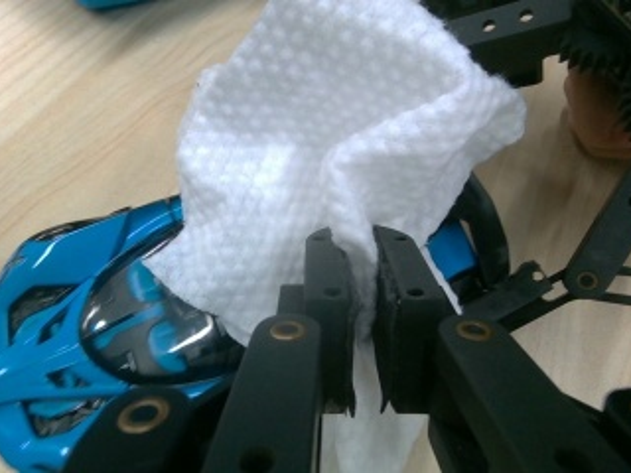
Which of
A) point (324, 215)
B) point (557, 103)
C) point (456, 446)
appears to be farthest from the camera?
point (557, 103)

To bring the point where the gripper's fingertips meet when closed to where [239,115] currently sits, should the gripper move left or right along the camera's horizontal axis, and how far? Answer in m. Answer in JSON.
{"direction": "left", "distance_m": 0.027}

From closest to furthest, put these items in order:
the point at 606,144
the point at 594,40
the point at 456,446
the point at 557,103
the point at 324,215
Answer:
the point at 456,446, the point at 324,215, the point at 594,40, the point at 606,144, the point at 557,103

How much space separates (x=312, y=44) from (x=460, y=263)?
0.07 meters

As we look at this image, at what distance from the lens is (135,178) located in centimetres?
15.3

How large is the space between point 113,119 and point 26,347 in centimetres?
9.1

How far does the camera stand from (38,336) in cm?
10.8

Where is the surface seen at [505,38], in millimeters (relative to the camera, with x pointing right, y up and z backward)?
(54, 57, -121)

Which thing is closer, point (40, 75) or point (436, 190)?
point (436, 190)

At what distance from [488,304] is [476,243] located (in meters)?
0.02

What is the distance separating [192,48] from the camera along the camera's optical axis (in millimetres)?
182

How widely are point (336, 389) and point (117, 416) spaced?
35mm

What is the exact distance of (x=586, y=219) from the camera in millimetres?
178

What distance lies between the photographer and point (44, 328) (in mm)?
109

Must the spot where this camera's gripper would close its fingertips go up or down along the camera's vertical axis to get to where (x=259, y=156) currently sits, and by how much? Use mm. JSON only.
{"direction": "up", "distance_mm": 26}

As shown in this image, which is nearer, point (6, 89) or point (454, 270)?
point (454, 270)

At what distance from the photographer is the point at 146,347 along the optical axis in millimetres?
108

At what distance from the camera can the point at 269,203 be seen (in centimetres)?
9.5

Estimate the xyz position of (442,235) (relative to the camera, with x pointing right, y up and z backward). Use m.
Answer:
(0.039, 0.000, -0.131)

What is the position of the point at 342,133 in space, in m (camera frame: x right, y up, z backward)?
(0.006, 0.023, -0.096)

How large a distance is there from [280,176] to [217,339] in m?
0.04

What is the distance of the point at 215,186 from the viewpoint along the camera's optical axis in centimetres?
9.5

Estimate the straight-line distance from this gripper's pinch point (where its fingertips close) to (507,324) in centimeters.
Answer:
4.9

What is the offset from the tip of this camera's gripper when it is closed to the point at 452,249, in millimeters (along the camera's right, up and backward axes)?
(31, 4, -15)

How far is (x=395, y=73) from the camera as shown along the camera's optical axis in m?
0.09

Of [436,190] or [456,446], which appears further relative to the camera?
[436,190]

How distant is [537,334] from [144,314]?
0.13 m
